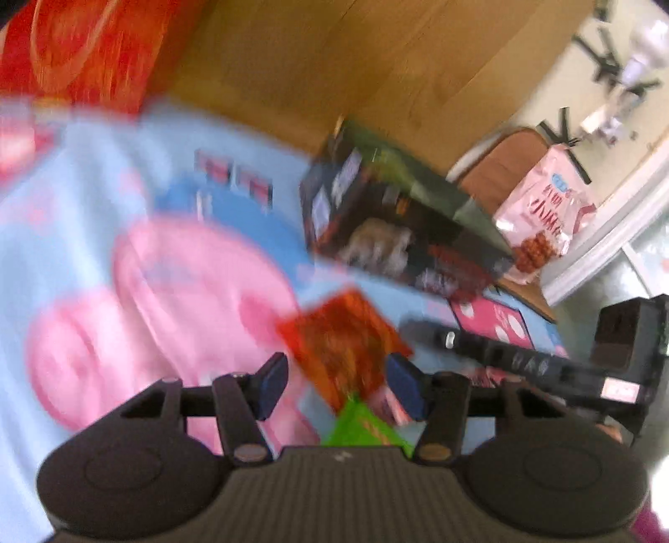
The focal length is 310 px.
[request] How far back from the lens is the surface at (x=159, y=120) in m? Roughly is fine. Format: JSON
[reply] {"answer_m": 0.24}
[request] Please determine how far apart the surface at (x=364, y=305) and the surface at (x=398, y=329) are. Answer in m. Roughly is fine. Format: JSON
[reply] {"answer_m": 0.03}
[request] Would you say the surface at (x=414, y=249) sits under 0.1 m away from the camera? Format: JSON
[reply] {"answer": false}
